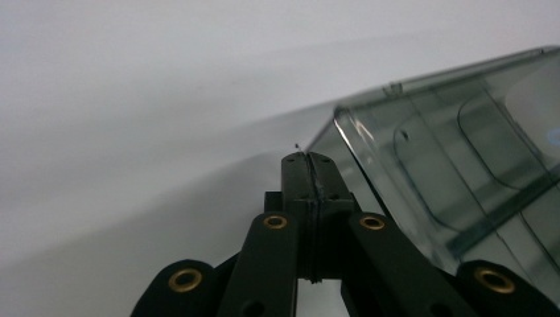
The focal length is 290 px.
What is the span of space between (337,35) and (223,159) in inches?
4.58

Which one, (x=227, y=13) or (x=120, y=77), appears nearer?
(x=120, y=77)

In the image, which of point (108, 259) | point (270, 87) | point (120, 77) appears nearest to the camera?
point (108, 259)

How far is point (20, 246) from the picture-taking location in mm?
92

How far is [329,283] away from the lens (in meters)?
0.11

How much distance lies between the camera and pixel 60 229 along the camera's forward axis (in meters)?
0.10

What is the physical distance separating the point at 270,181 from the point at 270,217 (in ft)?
0.18

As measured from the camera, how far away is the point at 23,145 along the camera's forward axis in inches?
4.07

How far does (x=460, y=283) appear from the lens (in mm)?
56

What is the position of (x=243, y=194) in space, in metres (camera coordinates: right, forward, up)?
(-0.015, 0.121, -0.015)

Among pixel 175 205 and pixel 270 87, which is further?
pixel 270 87

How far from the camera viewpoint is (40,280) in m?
0.09

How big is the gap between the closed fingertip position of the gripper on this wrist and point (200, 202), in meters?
0.04

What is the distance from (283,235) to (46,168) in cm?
9.4

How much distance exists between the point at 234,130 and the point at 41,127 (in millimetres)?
74

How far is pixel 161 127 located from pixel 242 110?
3.8 cm

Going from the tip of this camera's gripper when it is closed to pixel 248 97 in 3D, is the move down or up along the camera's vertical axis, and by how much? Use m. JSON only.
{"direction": "up", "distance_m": 0.038}

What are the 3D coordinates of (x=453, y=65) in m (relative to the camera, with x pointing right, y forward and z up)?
(0.129, 0.211, 0.069)

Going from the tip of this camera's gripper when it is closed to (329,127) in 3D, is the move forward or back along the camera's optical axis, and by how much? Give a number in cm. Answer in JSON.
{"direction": "forward", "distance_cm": 3.7}

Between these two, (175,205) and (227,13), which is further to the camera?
(227,13)

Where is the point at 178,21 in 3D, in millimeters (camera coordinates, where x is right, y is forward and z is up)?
(-53, 148, 71)

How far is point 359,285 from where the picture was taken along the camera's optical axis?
0.07m

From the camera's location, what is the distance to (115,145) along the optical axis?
11.3cm

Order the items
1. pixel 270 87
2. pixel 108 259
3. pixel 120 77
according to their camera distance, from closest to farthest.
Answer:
pixel 108 259 < pixel 120 77 < pixel 270 87

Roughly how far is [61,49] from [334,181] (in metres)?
0.13

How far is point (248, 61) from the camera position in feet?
0.50

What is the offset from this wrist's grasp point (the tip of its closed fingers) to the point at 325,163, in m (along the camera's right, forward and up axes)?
(0.006, -0.015, 0.006)
